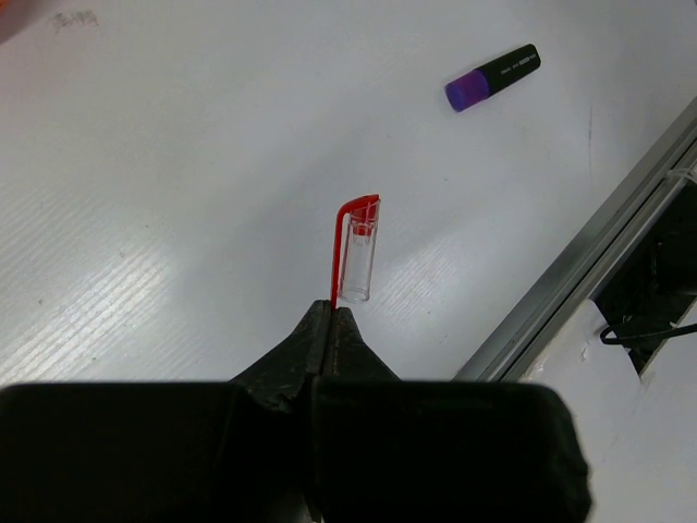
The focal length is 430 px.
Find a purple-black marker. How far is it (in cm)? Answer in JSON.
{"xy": [490, 78], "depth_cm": 36.6}
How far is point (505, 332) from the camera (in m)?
0.399
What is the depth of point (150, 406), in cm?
3.3
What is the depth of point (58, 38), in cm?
26.8
